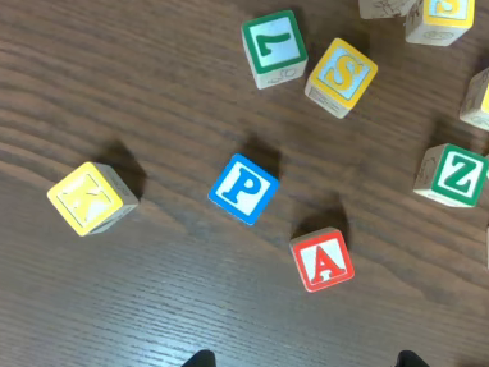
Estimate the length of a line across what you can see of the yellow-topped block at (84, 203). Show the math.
True size ≈ 3.5 cm
Endpoints: (65, 219), (118, 178)
Apparent size = √((118 − 65)² + (219 − 178)²) = 67 px
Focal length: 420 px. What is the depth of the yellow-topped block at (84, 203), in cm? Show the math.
Depth = focal length × true size / apparent size = 420 × 3.5 / 67 = 21.9 cm
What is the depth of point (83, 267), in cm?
25.7
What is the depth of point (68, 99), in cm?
25.0
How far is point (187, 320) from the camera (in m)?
0.265
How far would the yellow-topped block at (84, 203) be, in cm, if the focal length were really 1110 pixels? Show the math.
Depth = focal length × true size / apparent size = 1110 × 3.5 / 67 = 58.0 cm
